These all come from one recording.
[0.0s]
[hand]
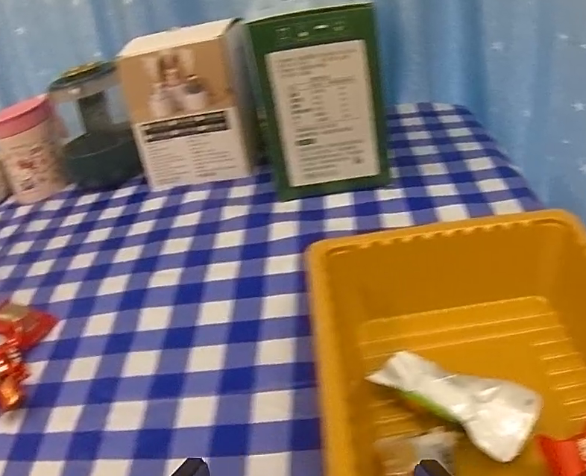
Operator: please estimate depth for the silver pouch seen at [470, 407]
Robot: Approximately 30.9 centimetres.
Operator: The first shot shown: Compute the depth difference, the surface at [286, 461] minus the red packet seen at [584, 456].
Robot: 7.0 centimetres behind.
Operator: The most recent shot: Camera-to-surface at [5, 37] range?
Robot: Close to 98.6 centimetres.
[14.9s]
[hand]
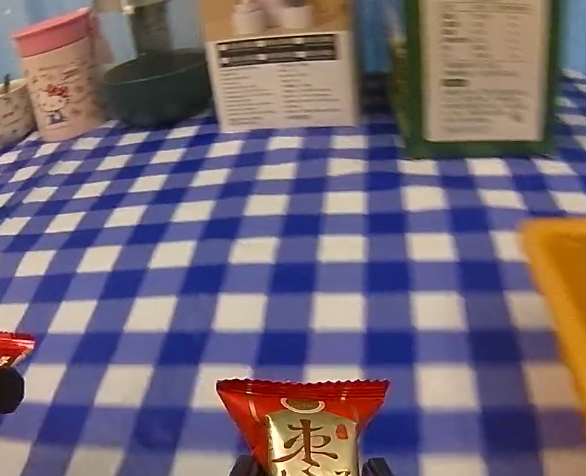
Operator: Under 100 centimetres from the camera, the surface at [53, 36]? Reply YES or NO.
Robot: YES.
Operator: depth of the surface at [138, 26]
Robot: The camera is 54.3 centimetres from the surface at [138, 26].
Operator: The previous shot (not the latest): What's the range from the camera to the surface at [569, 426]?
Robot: The surface at [569, 426] sits about 31.4 centimetres away.
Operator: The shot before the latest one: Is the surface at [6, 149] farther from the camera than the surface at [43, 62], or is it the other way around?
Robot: That would be the surface at [43, 62].
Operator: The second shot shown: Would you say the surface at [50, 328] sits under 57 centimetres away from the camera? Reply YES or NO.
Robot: YES.
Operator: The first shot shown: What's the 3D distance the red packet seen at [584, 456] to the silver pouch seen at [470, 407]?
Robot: roughly 7.6 centimetres
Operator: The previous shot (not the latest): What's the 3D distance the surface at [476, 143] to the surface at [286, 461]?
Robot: Roughly 49.1 centimetres in a straight line.
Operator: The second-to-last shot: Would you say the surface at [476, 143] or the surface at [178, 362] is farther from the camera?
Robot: That's the surface at [476, 143].
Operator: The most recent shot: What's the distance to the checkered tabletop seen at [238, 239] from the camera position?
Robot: Around 37.1 centimetres.
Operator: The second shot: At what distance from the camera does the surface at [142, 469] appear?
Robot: Close to 23.4 centimetres.
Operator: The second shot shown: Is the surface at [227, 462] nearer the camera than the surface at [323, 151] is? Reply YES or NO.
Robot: YES.
